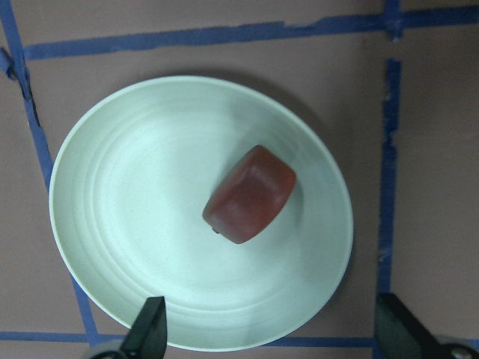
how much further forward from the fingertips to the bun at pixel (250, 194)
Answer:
Around 0.031 m to go.
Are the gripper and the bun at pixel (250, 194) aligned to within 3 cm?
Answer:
No.
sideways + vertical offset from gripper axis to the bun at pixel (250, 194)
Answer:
You'd move 0.008 m left and 0.047 m up.
